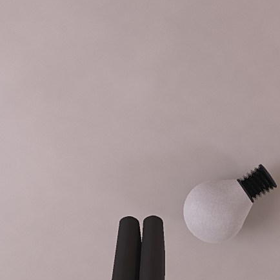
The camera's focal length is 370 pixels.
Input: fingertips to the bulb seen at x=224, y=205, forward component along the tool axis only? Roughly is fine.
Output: 0.07 m.
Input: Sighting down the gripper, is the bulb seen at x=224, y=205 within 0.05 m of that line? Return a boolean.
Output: False
